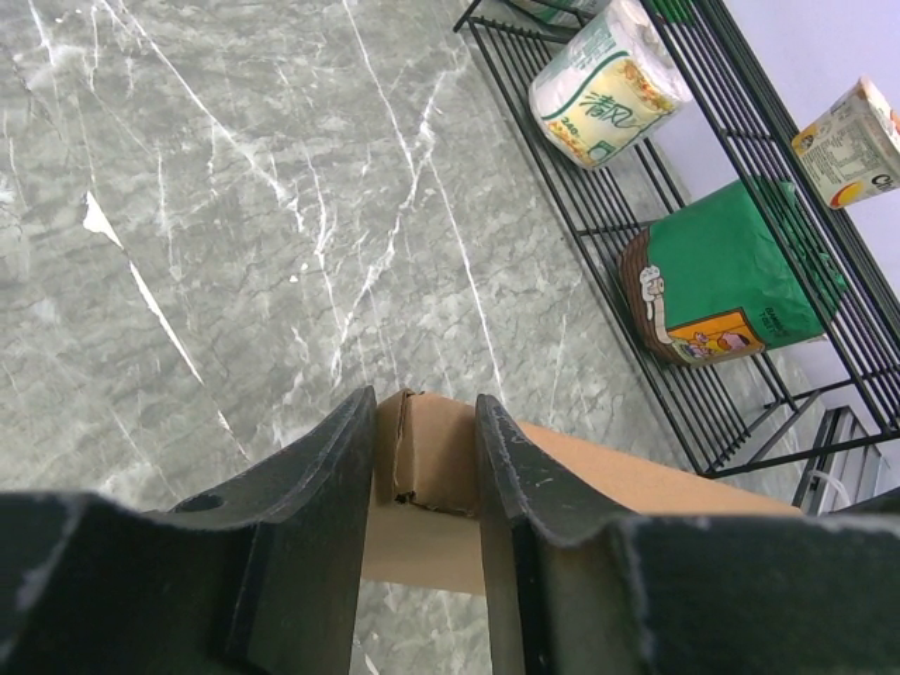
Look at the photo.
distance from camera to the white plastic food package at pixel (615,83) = 41 cm.
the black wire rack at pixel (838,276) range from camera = 37 cm.
